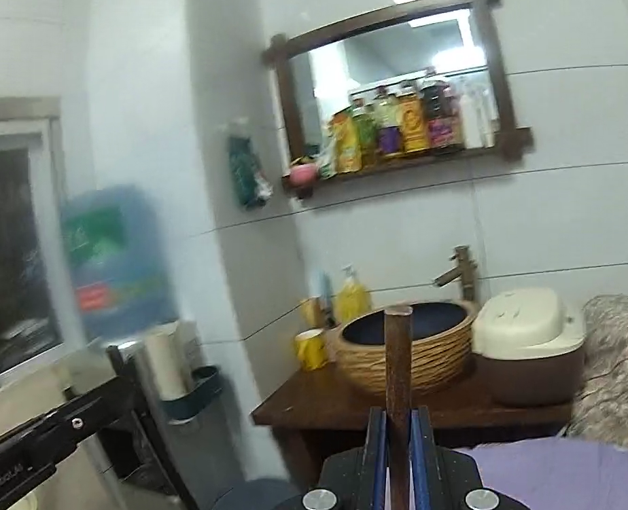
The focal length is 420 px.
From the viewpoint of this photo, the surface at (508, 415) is 0.723 m away.
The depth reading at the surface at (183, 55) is 1.025 m.
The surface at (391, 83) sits 1.155 m from the camera.
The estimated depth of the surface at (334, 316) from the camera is 1.334 m.
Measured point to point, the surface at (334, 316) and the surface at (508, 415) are 0.698 m apart.
